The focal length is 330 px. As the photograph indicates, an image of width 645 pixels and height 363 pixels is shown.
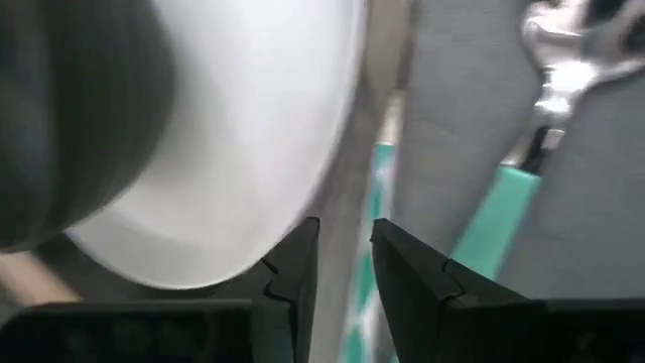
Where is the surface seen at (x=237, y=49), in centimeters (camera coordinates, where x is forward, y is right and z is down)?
(14.6, -3.7, -5.8)

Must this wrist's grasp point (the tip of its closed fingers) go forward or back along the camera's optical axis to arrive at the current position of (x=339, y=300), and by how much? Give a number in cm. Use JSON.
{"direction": "forward", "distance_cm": 4.0}

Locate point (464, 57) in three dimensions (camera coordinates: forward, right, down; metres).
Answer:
(0.105, 0.046, -0.039)

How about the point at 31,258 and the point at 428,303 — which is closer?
the point at 428,303

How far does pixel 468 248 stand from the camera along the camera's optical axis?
11.3 cm

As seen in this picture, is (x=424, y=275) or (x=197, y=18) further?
(x=197, y=18)

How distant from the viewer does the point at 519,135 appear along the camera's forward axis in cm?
10.2

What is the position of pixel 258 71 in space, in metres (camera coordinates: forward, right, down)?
(0.143, -0.027, -0.047)

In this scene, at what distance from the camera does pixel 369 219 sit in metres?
0.133

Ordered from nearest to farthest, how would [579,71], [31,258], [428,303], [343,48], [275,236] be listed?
1. [428,303]
2. [579,71]
3. [343,48]
4. [275,236]
5. [31,258]

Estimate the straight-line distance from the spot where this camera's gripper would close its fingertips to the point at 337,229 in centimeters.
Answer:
3.3

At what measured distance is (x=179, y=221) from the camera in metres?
0.191

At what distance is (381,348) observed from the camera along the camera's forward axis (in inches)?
5.52

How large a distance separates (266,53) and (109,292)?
0.218 m

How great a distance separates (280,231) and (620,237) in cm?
11.8

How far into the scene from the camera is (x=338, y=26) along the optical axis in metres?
0.120

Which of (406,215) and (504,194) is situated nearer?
(504,194)

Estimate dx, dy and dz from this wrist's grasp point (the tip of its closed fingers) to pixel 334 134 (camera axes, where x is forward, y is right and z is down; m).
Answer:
(0.013, -0.006, -0.035)

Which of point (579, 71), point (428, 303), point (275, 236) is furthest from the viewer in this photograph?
point (275, 236)

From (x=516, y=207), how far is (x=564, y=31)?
0.169ft

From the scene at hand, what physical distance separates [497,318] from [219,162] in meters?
0.146

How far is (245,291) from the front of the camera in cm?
6.1

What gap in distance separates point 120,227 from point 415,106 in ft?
0.645

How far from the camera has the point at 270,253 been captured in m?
0.079

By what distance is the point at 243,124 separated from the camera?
6.03 inches

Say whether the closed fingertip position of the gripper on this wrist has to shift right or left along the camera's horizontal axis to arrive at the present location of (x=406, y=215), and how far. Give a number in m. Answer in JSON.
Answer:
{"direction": "right", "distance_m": 0.022}
